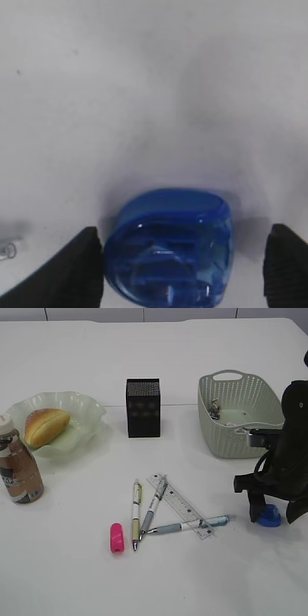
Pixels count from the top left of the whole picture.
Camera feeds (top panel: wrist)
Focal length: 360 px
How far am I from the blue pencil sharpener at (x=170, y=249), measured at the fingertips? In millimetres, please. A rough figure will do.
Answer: Close to 13 millimeters.
